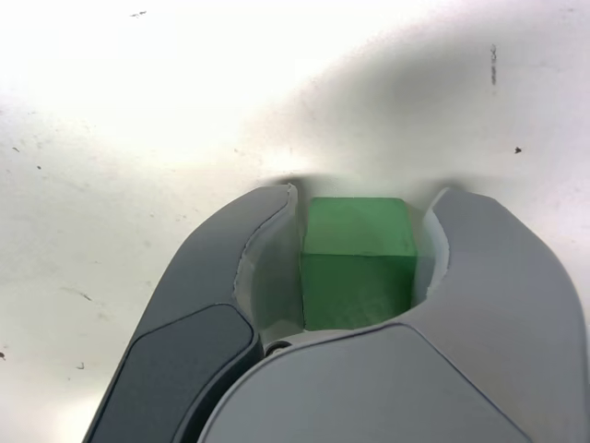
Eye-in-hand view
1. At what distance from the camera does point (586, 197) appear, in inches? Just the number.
5.5
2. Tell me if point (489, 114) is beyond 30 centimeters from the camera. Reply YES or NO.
NO
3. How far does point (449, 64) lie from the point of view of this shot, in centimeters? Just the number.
12.0
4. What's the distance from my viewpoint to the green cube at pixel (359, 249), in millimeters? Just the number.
121
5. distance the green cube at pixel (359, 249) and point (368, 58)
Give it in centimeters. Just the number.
6.5
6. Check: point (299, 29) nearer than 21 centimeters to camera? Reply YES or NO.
YES
